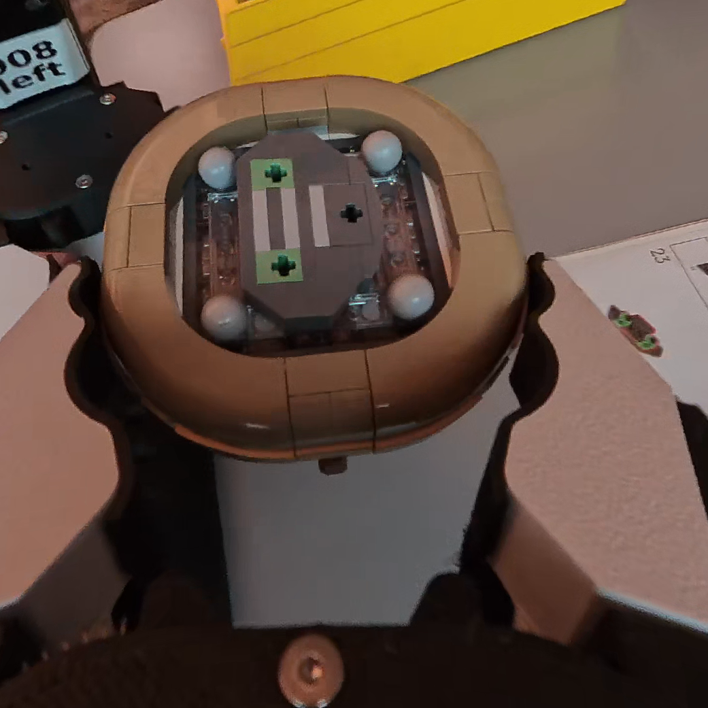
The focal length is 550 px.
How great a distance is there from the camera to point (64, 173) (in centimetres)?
17.5

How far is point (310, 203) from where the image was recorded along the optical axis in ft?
0.39

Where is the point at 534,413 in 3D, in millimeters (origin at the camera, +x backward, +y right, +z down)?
(-86, 27, 8)

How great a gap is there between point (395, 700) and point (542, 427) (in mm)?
44

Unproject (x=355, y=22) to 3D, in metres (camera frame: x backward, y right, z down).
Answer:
(-0.331, 0.000, -0.215)

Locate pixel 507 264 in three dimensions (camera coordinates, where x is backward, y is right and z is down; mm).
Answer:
(-117, 32, -20)

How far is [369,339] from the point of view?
0.12 meters

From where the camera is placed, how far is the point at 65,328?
9.7cm

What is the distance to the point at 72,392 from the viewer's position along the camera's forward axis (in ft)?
0.28

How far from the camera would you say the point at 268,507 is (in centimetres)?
27.8

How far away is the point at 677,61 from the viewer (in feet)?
1.14

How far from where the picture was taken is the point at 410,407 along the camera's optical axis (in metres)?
0.11

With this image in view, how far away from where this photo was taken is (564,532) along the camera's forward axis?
0.233 ft
